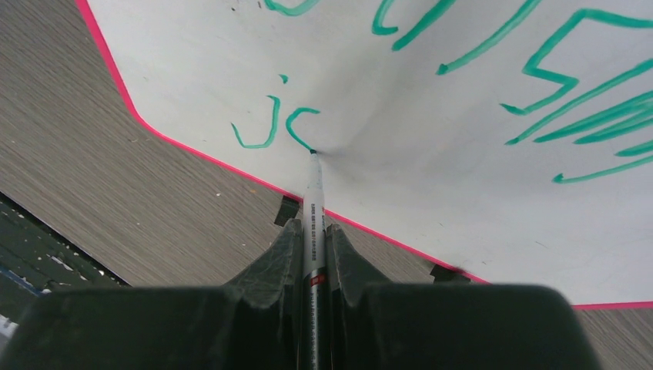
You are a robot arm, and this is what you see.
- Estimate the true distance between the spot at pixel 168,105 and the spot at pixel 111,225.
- 15 cm.
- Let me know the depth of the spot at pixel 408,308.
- 3 cm.
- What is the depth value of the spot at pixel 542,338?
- 3 cm.
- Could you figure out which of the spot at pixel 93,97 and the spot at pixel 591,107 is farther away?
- The spot at pixel 93,97.
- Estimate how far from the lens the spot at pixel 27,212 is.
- 29 cm.
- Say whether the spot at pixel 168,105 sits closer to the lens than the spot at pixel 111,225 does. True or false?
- True.
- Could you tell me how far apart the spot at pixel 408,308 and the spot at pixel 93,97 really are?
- 30 cm.
